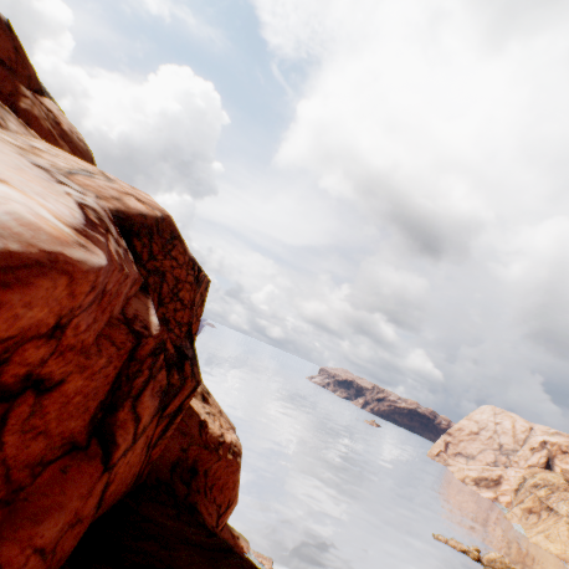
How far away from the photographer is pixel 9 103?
62.6 ft

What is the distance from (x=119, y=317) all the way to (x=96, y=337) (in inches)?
49.2

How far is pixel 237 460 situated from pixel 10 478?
13.8m

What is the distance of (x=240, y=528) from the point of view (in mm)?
42846

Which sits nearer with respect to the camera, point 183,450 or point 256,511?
point 183,450

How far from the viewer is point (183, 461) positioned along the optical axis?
15.8 m

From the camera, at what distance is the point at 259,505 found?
50.3m

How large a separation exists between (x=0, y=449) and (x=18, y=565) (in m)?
1.90

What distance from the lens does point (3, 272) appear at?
4501 millimetres

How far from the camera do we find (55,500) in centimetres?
674

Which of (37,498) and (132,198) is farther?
(132,198)

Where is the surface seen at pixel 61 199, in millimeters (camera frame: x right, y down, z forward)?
(-4072, -1530, 7446)

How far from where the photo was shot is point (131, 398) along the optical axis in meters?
8.75

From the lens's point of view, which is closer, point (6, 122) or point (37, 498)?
point (37, 498)

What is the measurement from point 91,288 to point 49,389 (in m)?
1.81

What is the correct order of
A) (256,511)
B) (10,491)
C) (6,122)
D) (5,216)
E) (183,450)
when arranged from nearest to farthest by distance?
(5,216)
(10,491)
(6,122)
(183,450)
(256,511)

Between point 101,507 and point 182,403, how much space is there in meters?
3.59

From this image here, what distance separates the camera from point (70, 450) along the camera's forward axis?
7.25 m

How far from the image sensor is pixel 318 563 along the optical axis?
4211 centimetres

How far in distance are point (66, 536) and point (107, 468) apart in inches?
49.8

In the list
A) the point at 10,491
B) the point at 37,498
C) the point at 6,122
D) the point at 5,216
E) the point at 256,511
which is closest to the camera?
the point at 5,216

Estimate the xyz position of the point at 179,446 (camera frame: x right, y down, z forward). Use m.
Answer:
(-4.21, 6.56, 15.74)

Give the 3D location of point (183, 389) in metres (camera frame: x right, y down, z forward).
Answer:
(-2.88, 3.03, 11.25)
